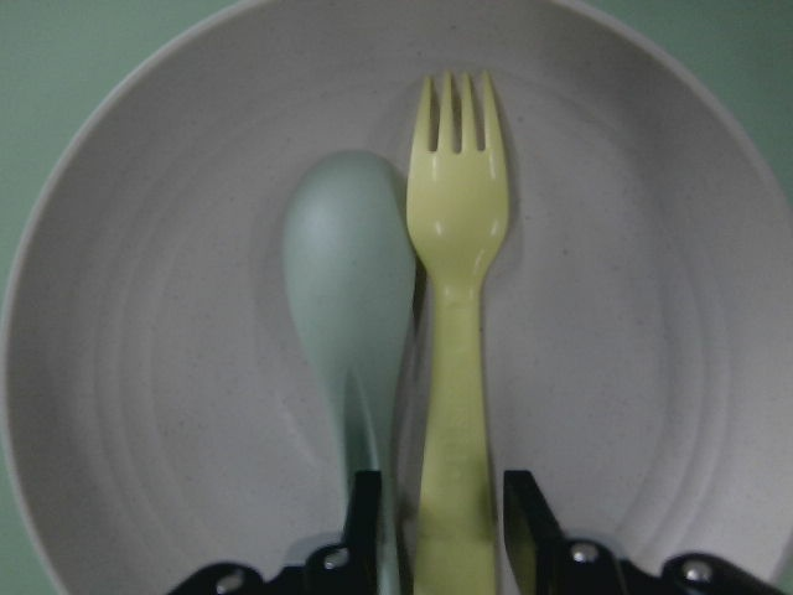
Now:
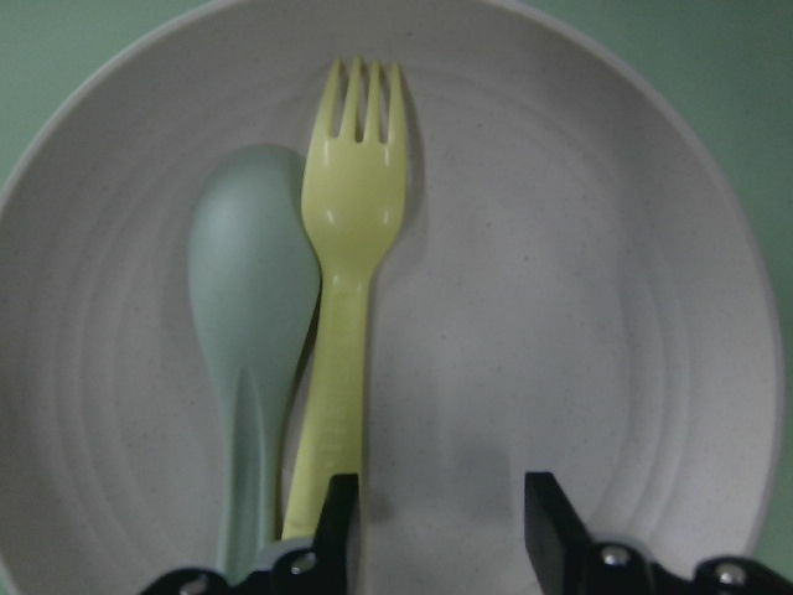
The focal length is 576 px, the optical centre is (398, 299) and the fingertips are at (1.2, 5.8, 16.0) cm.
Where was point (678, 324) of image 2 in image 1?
[718, 318]
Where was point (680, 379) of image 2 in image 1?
[720, 374]
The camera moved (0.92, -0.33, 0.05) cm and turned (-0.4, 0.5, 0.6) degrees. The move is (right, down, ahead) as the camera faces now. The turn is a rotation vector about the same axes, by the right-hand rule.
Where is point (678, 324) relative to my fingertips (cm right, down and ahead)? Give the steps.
Same point in image 1: (718, 318)
Lens distortion: small
Corrected for the turn = (718, 318) rotated by (0.4, -0.5, -0.6) degrees = (712, 311)
Disparity in x = 712 - 678 = 34 px
Pixels from centre = 712 - 398 = 314 px
Depth = (focal length * move right - pixels from centre * move ahead) / disparity = (576 * 0.92 - 314 * 0.05) / 34 = (529.92 - 15.7) / 34 = 514.22 / 34 = 15.1 cm
Right of the camera = (x - centre x) * depth / focal length = (678 - 398) * 15.1 / 576 = 7.3 cm
Down from the camera = (y - centre y) * depth / focal length = (324 - 299) * 15.1 / 576 = 0.7 cm
Offset = (right, down, depth) - fingertips = (7.3, 0.7, 15.1) - (1.2, 5.8, 16.0) = (6.1, -5.1, -0.9) cm
Between the fingers? no
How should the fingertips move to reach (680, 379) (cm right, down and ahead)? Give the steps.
Same point in image 1: (720, 374)
Lens distortion: small
Corrected for the turn = (720, 374) rotated by (0.4, -0.5, -0.6) degrees = (714, 366)
Disparity in x = 714 - 680 = 34 px
Pixels from centre = 714 - 398 = 316 px
Depth = (focal length * move right - pixels from centre * move ahead) / disparity = (576 * 0.92 - 316 * 0.05) / 34 = (529.92 - 15.8) / 34 = 514.12 / 34 = 15.1 cm
Right of the camera = (x - centre x) * depth / focal length = (680 - 398) * 15.1 / 576 = 7.4 cm
Down from the camera = (y - centre y) * depth / focal length = (379 - 299) * 15.1 / 576 = 2.1 cm
Offset = (right, down, depth) - fingertips = (7.4, 2.1, 15.1) - (1.2, 5.8, 16.0) = (6.2, -3.7, -0.9) cm
Between the fingers? no
